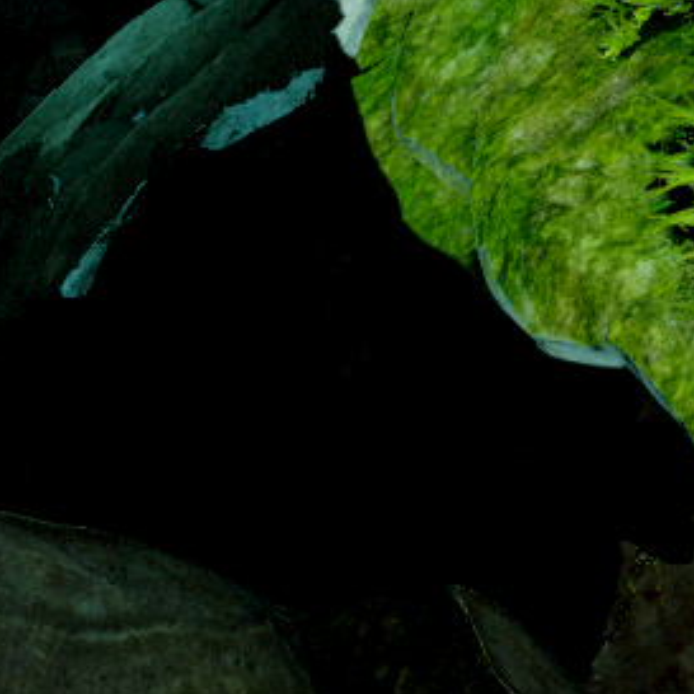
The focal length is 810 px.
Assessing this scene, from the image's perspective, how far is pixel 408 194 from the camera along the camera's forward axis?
210 inches

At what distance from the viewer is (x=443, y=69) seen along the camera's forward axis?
561 centimetres

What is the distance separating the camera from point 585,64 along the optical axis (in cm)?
427

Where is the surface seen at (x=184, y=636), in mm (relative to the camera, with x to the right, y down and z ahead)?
(-439, 774, 2260)

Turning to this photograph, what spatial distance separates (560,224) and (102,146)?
8217mm

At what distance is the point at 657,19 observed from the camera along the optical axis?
13.7 ft

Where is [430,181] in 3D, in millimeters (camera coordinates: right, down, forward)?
(549, -1097, 5232)

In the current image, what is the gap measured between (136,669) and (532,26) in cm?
424

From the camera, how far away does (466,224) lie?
4.81m

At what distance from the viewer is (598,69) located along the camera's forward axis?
419cm

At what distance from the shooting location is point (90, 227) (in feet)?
28.4

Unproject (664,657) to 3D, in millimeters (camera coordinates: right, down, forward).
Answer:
(1061, 1019, 2774)

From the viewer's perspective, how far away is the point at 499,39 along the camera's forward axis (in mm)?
5336

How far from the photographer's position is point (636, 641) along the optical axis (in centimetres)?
291
